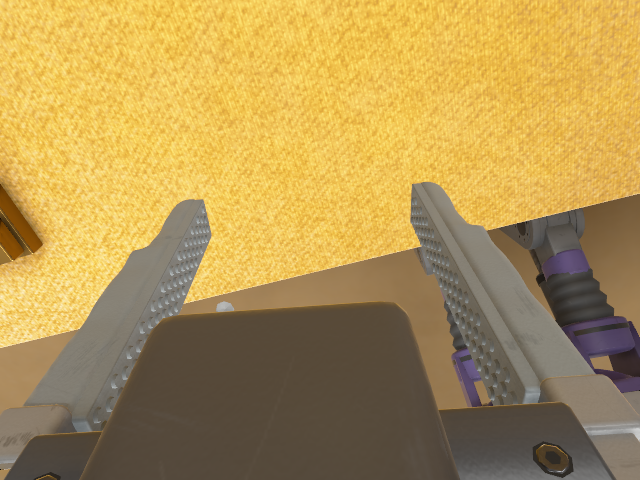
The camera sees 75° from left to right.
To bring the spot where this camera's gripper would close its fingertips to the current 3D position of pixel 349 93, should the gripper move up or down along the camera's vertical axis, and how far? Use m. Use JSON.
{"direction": "up", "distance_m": 0.107}

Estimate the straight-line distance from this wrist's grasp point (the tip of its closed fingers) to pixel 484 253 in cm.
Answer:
7.4

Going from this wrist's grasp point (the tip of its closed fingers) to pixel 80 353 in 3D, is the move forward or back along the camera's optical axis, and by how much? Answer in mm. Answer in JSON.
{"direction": "back", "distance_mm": 76}

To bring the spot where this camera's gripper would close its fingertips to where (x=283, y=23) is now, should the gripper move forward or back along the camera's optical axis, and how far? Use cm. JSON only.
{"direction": "forward", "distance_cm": 14.8}

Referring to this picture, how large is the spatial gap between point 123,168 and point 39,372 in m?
1.519

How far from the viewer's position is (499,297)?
0.098 meters

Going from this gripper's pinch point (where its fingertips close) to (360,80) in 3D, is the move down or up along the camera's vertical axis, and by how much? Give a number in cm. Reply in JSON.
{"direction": "up", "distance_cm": 11.6}

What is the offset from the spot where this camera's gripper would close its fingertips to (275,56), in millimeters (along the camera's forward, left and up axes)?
(159, 30, 131)

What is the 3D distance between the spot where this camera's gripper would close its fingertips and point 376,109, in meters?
0.211

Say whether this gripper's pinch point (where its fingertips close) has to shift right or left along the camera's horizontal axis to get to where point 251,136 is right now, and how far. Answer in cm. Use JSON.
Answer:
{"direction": "left", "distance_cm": 5.4}

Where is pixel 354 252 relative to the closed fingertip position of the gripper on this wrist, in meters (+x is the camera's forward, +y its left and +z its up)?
(0.250, -0.039, -0.024)

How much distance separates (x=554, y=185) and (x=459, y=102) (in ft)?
0.410

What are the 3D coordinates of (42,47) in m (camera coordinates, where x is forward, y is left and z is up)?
(0.321, 0.212, 0.147)

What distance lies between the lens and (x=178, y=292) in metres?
0.129

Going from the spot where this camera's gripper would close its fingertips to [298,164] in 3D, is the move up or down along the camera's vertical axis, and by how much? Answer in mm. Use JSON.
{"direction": "up", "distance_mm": 55}

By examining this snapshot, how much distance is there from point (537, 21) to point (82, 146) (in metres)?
0.380

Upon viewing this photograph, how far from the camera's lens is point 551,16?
1.040 feet

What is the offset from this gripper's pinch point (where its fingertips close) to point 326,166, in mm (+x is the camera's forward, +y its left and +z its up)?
(204, -10, 53)

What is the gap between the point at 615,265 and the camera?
4.368 ft

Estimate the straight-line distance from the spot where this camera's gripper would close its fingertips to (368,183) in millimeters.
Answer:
222
